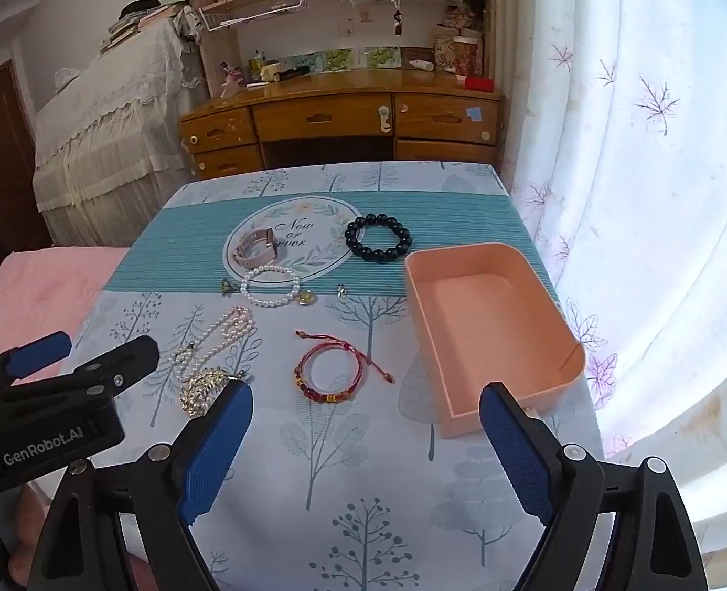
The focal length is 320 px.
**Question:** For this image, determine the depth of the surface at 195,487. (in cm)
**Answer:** 6.3 cm

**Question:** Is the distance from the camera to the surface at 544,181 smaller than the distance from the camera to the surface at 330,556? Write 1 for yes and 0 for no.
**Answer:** 0

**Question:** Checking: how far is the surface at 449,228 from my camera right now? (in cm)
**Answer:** 42.3 cm

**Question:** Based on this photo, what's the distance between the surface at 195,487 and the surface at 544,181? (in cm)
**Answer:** 82.2 cm

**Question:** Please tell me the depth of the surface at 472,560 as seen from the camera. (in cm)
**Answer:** 16.4 cm

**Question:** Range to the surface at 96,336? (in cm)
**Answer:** 34.1 cm

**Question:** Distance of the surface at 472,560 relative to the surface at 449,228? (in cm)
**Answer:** 38.6 cm

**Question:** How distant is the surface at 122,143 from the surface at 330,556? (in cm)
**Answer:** 155.9 cm

